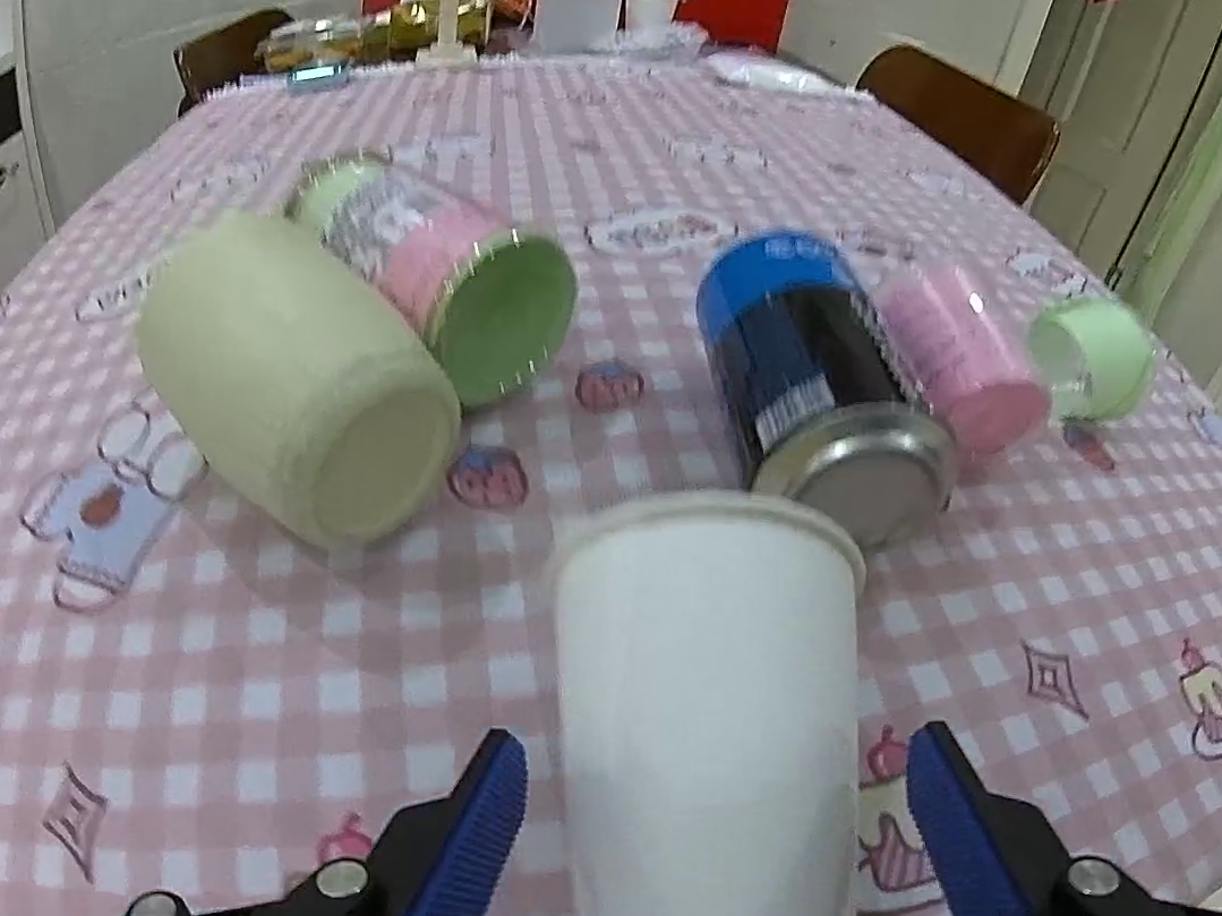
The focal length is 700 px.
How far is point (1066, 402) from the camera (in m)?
0.309
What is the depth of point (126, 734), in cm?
13.9
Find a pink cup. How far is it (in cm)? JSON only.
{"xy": [957, 358], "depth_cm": 23.9}
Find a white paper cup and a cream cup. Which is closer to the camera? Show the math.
White paper cup: at (708, 743), depth ≈ 12.1 cm
Cream cup: at (300, 381), depth ≈ 14.8 cm
Comparison: 12.1 < 14.8
Closer to the camera: white paper cup
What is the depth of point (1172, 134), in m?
1.507
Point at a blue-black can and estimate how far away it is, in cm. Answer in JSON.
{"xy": [821, 369], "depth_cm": 18.9}
